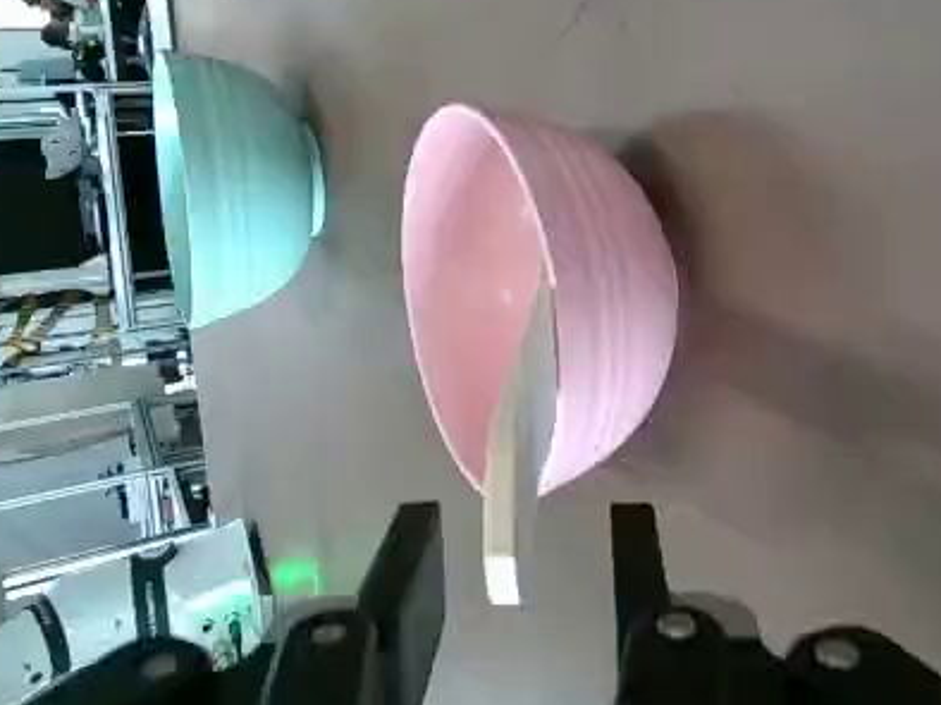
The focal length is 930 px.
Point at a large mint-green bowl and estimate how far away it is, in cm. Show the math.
Pixel: (237, 163)
Edges: (228, 63), (254, 305)
Size in the image = sqrt((254 - 228)^2 + (305 - 63)^2) = 243 px
True size: about 16.6 cm
Depth = focal length * true size / size in the image = 930 * 16.6 / 243 = 63.5 cm
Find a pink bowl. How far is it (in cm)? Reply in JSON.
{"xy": [572, 218], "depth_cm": 23.5}
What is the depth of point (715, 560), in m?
0.277
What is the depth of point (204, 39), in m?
1.144
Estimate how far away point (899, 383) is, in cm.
20.6
